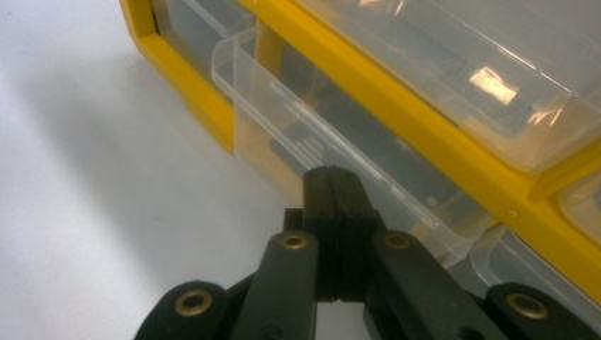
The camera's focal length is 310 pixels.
Operator: I want the depth gap: how far behind point (x=428, y=262) is point (x=338, y=190)?
[1] 0.014 metres [2] 0.026 metres
Robot: [2] 0.026 metres
Operator: How far is point (x=338, y=190) away from point (x=444, y=160)?
[1] 0.039 metres [2] 0.026 metres
Robot: [1] 0.039 metres
Operator: Is it the case that point (x=71, y=162) lies farther from the camera than point (x=501, y=108)?
[1] No [2] Yes
Robot: [2] Yes
Operator: Camera distance of point (x=491, y=60)?
[1] 0.166 metres [2] 0.088 metres
Robot: [2] 0.088 metres
